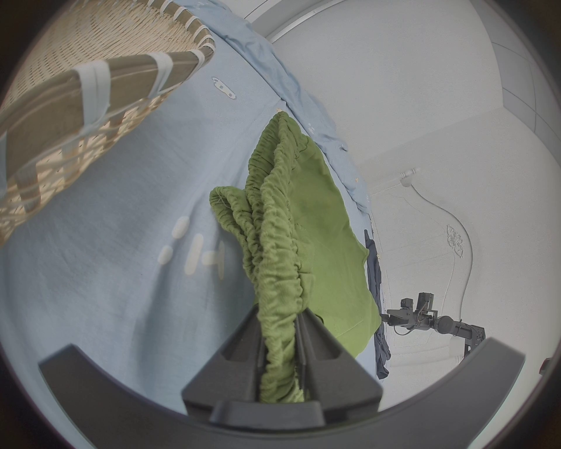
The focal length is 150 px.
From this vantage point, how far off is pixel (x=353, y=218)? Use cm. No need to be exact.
approximately 59cm
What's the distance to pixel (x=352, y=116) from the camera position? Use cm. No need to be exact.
approximately 121cm
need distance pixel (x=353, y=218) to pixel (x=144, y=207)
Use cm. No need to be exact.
approximately 65cm
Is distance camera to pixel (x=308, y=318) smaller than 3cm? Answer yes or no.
no
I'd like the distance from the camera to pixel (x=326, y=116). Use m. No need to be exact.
approximately 0.62m
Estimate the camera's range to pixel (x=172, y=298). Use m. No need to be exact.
approximately 0.07m
